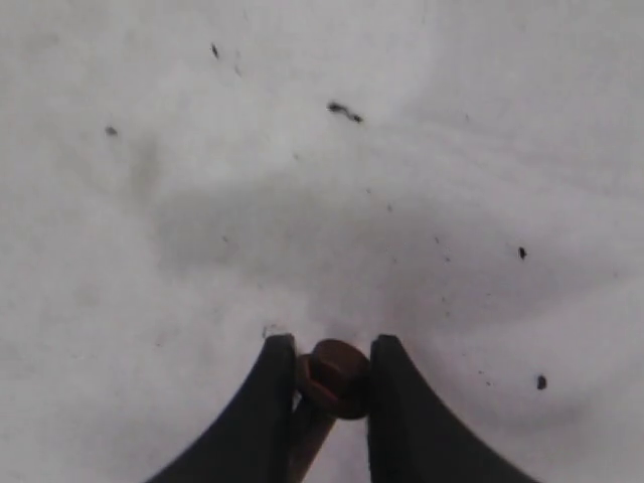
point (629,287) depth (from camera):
16 cm
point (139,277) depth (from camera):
15 cm
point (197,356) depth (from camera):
16 cm
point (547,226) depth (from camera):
16 cm
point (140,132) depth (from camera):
14 cm
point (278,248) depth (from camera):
15 cm
